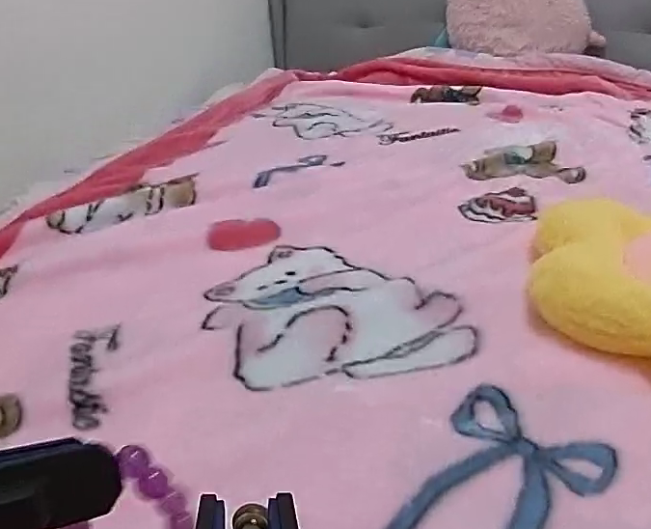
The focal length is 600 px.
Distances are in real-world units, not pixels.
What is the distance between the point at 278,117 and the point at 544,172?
2.025 feet

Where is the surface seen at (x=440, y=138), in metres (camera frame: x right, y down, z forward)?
(0.205, -0.225, 1.026)

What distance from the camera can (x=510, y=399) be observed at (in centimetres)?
39.7

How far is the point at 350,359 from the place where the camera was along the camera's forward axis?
0.462 meters

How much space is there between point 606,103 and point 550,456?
109.5 centimetres

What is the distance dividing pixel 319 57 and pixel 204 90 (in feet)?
1.393

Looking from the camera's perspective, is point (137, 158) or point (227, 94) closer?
point (137, 158)

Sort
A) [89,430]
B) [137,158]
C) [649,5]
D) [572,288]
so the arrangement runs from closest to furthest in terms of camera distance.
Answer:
[89,430]
[572,288]
[137,158]
[649,5]

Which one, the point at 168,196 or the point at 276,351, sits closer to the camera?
the point at 276,351

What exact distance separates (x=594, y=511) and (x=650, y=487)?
0.045m

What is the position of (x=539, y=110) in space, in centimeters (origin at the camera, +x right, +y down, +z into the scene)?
(45.1, -33.3, 116.6)

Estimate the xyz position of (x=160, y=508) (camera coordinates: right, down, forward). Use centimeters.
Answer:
(-9.9, 14.7, 32.8)

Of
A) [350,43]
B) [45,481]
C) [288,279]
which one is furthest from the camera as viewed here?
[350,43]

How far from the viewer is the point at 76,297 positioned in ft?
1.969

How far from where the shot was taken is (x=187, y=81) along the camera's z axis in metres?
1.602

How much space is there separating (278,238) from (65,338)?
0.901ft

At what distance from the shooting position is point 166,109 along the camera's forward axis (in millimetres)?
1532

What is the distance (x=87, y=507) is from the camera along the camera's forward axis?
0.411 feet

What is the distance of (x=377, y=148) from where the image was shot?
3.249ft

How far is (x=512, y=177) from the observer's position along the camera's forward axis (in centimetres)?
81.4

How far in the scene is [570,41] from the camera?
1424 mm

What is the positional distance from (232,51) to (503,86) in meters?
0.856
